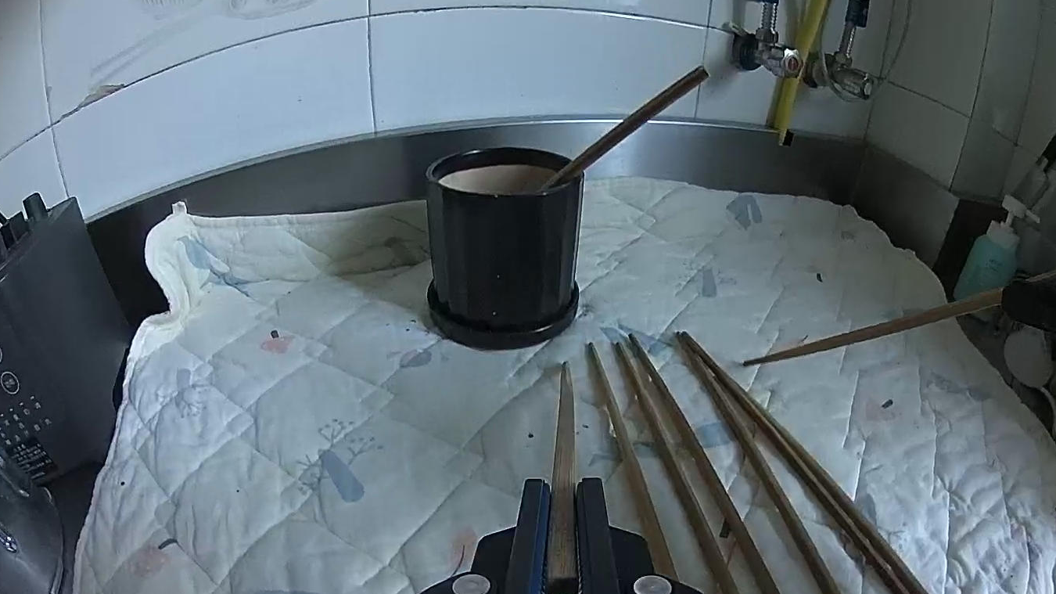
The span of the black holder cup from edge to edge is 0.098 metres.
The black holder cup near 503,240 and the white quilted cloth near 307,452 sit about 0.169 metres from each other.
